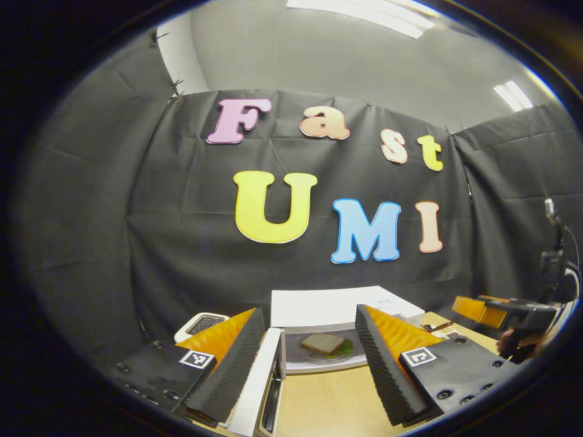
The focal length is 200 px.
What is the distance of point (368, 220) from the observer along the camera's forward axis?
2.772 ft

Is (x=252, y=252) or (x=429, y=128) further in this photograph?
(x=429, y=128)

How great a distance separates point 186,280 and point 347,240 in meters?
0.710

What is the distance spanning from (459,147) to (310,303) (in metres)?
1.521

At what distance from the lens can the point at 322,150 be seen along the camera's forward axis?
33.59 inches

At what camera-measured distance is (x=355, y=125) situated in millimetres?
889

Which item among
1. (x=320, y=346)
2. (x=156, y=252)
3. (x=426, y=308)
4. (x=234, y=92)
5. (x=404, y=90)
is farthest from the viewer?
(x=404, y=90)

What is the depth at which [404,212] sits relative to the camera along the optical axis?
2.810 ft

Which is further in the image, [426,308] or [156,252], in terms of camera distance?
[426,308]

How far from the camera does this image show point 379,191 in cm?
85.6

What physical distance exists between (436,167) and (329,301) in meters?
1.070

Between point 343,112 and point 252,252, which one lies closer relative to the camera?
point 252,252

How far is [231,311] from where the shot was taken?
2.242 feet

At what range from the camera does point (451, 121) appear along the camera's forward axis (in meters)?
1.507

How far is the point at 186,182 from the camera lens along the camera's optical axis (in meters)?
0.745

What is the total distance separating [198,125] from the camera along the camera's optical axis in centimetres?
79.9

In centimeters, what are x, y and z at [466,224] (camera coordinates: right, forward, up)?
(106.9, 83.3, -3.7)

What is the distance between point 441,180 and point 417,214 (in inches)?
14.19

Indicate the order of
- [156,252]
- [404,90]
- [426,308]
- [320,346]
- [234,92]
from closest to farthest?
[320,346], [156,252], [426,308], [234,92], [404,90]

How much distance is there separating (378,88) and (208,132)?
6.856ft

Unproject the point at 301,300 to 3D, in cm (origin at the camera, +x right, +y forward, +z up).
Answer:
(2.7, 54.9, -28.5)

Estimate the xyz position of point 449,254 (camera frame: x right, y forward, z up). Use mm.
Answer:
(890, 821, -227)

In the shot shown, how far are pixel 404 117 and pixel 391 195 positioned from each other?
0.683 meters
